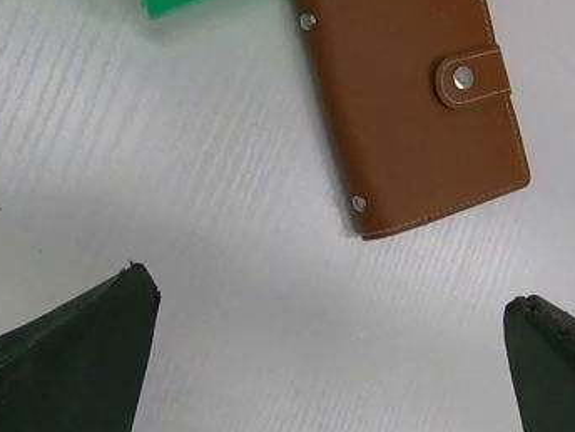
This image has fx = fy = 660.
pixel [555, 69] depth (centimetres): 29.7
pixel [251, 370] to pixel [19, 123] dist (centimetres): 12.5
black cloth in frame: 0
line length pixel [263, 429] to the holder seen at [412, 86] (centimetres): 15.0
